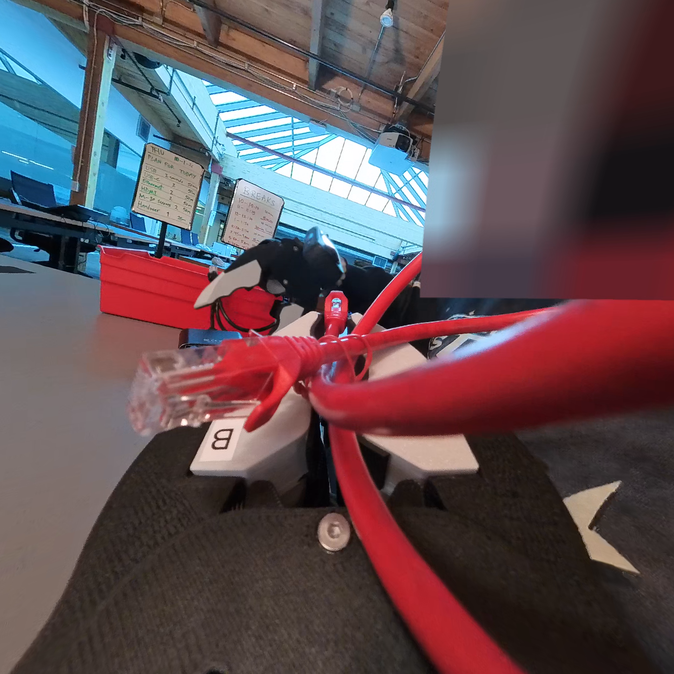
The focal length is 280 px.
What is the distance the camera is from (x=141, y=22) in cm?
327.5

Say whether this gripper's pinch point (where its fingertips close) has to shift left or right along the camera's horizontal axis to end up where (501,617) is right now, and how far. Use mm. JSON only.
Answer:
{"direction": "right", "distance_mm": 24}

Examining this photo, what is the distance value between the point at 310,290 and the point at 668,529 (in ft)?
1.074

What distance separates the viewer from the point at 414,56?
10.059ft

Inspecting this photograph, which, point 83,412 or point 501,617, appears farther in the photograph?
point 83,412

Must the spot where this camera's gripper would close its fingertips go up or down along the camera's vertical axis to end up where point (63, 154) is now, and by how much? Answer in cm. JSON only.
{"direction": "up", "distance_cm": 283.5}

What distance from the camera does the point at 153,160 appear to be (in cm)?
130.8

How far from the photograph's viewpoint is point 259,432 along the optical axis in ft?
0.237

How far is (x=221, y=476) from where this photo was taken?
0.062 m

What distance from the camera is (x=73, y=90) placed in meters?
4.376

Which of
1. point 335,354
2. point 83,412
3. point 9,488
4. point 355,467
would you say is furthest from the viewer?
point 83,412

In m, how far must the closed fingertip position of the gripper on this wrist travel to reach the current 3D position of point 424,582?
0.112

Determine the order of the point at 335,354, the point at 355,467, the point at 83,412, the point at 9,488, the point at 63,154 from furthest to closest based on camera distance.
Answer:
the point at 63,154
the point at 83,412
the point at 9,488
the point at 335,354
the point at 355,467

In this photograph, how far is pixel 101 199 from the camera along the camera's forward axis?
484.5 centimetres

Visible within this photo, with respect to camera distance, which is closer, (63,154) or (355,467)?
(355,467)

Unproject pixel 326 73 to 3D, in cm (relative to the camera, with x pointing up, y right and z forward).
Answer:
(340.6, -13.4, 365.6)

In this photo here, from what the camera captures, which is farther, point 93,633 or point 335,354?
point 335,354

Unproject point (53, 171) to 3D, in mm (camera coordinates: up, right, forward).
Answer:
(2543, -4364, 4353)

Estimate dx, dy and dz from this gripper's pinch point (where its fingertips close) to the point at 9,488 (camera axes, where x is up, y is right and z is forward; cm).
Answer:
(-8.7, -16.7, 0.1)

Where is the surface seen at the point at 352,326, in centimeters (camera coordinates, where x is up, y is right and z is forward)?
(0.4, 0.6, 11.9)

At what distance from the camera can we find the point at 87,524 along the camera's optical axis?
139 millimetres

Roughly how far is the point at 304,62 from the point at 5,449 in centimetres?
497.2

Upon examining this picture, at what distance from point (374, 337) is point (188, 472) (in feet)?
0.217

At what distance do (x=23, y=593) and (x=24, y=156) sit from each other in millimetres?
6377

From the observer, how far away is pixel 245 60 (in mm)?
3527

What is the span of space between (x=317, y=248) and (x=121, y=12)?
5.348m

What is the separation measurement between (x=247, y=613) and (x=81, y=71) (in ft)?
23.741
